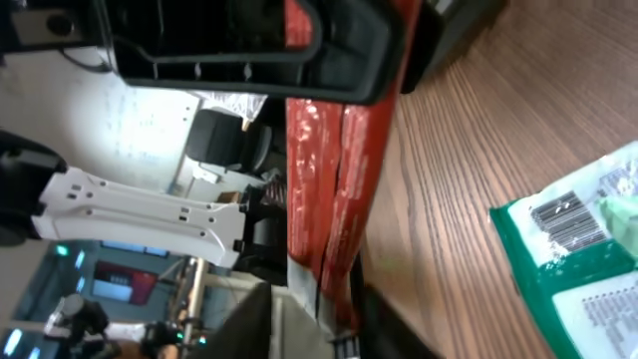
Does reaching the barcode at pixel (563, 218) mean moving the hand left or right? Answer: Right
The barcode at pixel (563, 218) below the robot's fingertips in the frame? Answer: No
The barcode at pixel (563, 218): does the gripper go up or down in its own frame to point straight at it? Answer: Down
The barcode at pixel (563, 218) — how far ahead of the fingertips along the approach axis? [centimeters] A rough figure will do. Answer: 12 cm
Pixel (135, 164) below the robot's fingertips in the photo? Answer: No
